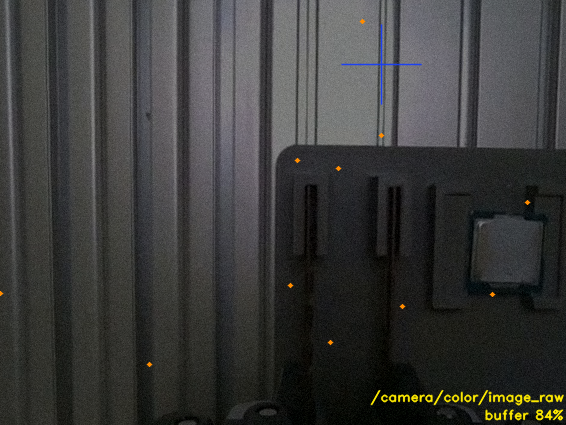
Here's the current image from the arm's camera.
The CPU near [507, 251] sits 208 mm from the camera.
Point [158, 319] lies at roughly 237 mm from the camera.
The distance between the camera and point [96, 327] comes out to 239 mm.
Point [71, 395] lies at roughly 241 mm from the camera.
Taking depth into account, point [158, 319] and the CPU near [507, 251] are 170 mm apart.
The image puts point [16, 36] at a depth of 237 mm.
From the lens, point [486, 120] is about 226 mm away.
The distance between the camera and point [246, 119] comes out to 232 mm.
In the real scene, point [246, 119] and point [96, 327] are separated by 127 mm, point to point.
